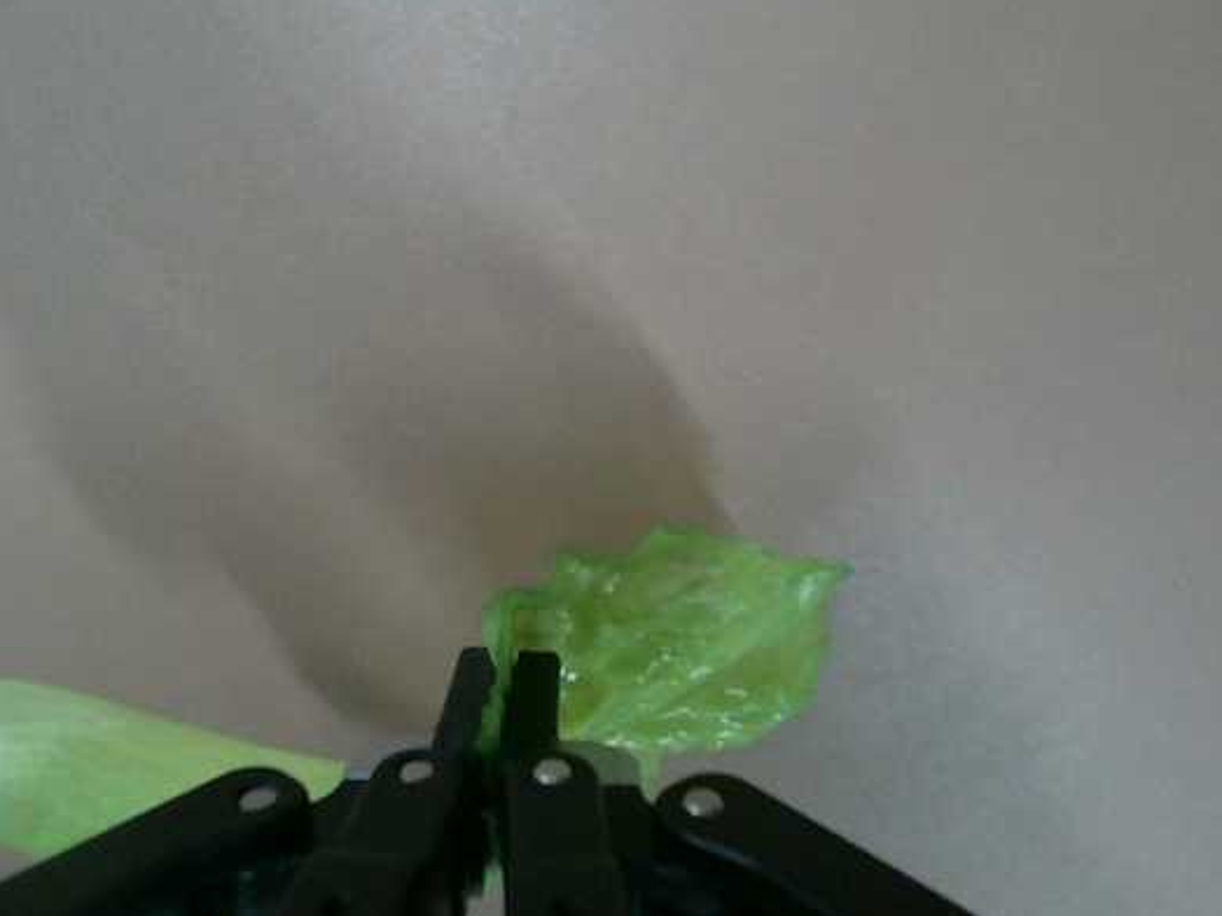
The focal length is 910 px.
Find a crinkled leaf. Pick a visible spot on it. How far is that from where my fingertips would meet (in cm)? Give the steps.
Where the fingertips would meet: pixel (506, 738), depth ≈ 16.4 cm
Crinkled leaf: pixel (688, 641), depth ≈ 17.6 cm
Forward = object depth − fingertip depth = 17.6 − 16.4 = 1.2 cm
Right of the fingertips ≈ 3.4 cm
Down from the fingertips ≈ -1.5 cm
Distance = √(forward² + right² + down²) = √(1.2² + 3.4² + (-1.5)²) = 3.9 cm
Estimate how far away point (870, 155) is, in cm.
21.6
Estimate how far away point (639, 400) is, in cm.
22.6
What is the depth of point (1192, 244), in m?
0.217
